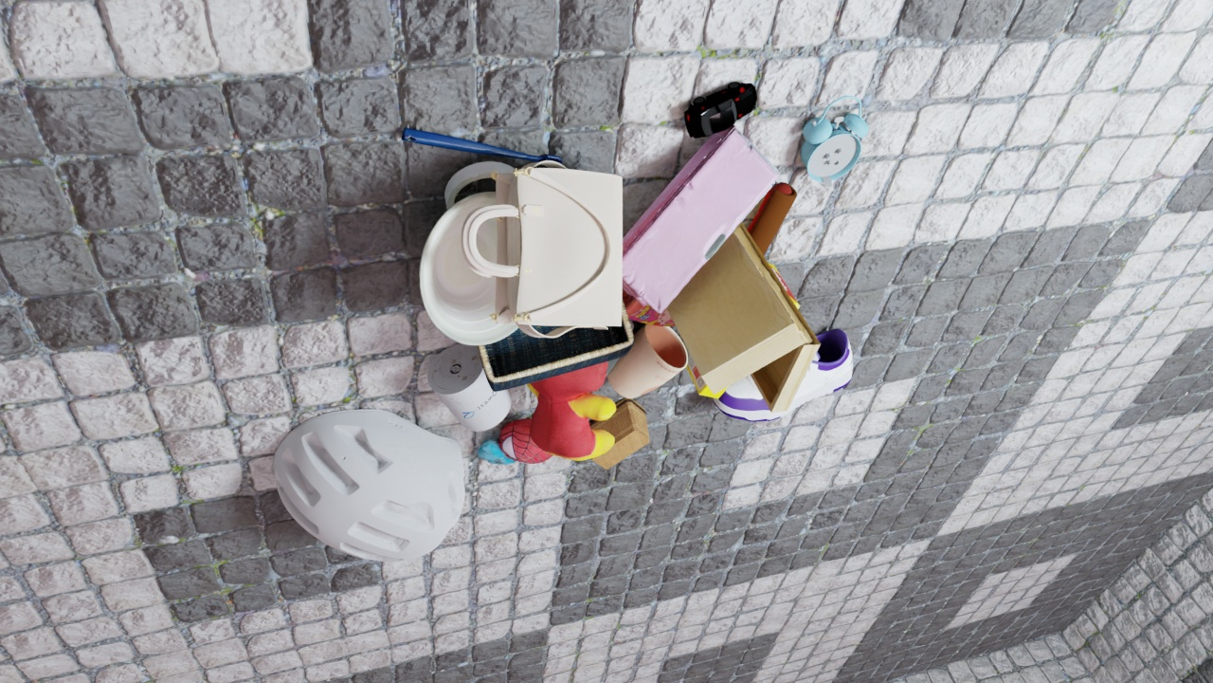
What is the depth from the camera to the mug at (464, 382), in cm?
119.9
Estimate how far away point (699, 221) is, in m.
1.010
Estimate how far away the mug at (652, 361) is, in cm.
128.6
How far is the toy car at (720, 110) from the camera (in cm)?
102.0
